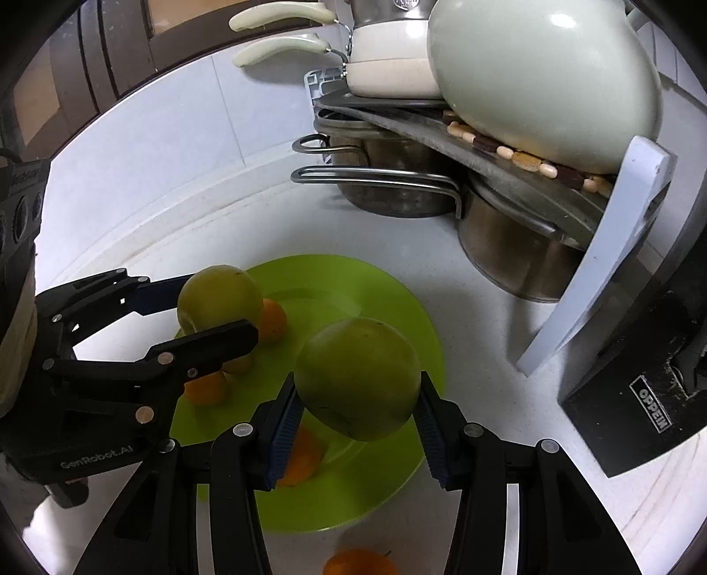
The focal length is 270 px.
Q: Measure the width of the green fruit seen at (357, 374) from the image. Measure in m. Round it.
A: 0.05 m
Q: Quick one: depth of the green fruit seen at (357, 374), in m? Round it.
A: 0.09 m
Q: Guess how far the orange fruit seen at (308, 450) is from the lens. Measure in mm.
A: 127 mm
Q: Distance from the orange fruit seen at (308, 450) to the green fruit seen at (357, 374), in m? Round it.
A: 0.07 m
